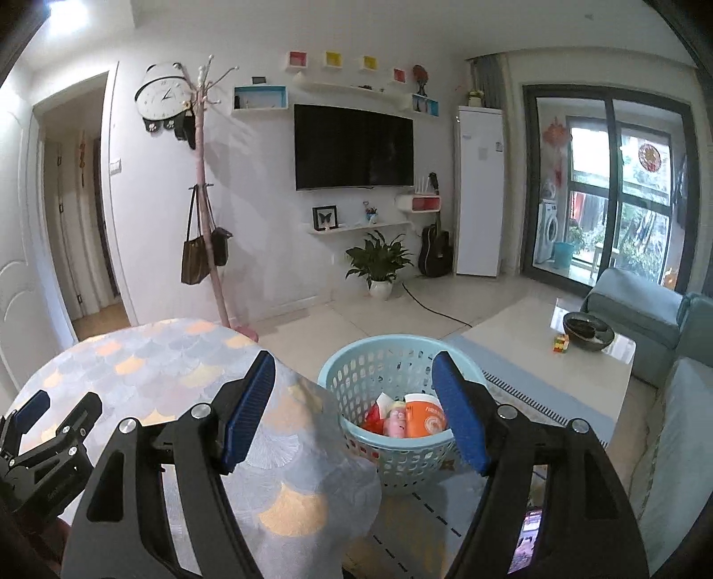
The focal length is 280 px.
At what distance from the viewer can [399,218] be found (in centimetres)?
236.1

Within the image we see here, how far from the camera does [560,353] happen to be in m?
0.794

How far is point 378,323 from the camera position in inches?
74.42

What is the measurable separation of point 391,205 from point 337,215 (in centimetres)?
53.0

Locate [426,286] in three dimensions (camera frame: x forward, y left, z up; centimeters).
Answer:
(245.9, -63.8, 3.0)

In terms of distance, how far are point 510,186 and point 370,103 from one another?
1662mm

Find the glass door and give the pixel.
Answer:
(610, 187)

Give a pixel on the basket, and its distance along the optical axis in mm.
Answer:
(338,379), 475 mm

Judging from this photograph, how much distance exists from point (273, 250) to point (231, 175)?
2.007ft

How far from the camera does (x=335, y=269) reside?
2189mm

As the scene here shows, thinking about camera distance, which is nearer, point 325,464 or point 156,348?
point 325,464

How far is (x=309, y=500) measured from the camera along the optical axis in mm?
167

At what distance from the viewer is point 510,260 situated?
2695mm

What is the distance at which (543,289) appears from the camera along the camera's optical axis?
2333 millimetres

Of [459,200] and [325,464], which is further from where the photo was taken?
[459,200]

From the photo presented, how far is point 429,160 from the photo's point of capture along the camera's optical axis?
2.350 m

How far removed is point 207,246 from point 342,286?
3.831ft

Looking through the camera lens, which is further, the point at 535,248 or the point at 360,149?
the point at 535,248

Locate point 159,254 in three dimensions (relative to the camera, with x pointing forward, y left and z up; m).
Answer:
(1.422, 1.260, 0.226)
